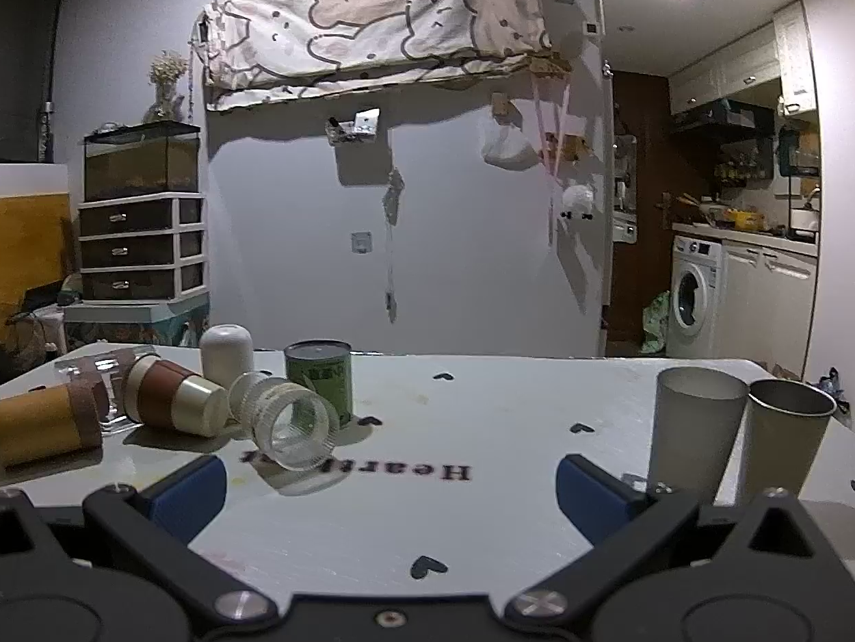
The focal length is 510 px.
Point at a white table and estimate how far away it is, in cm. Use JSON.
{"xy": [522, 426], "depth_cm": 53.4}
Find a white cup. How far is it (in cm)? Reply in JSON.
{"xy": [224, 352], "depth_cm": 53.4}
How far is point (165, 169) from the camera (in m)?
1.188
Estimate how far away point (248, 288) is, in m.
1.430
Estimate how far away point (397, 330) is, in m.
1.401
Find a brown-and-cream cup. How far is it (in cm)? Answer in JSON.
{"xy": [172, 395], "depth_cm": 48.5}
